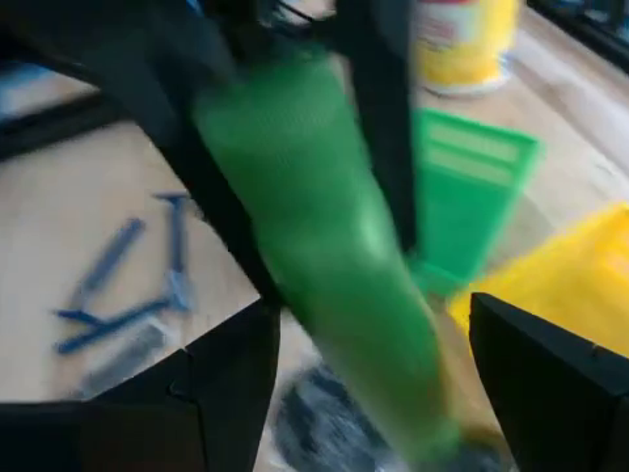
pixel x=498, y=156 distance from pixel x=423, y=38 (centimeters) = 16
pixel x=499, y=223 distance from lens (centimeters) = 35
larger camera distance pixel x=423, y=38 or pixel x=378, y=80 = pixel x=423, y=38
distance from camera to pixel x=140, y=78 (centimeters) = 8
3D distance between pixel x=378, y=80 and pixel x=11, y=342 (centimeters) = 43
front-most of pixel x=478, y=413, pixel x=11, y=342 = pixel x=478, y=413
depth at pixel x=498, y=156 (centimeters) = 36
